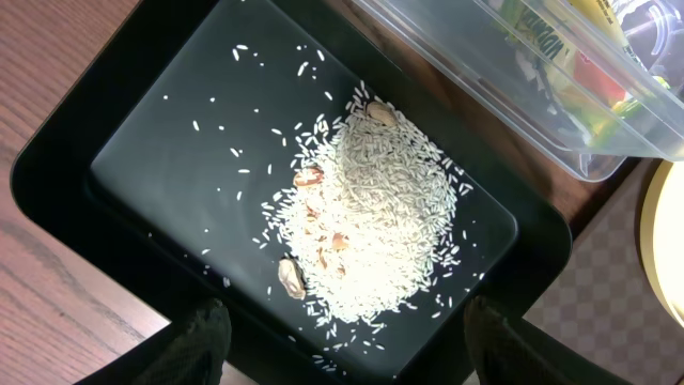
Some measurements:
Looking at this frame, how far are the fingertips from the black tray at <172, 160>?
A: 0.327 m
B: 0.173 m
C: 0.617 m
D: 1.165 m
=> B
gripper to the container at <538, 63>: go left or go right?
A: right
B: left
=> A
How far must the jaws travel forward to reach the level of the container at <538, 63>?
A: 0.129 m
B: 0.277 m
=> A
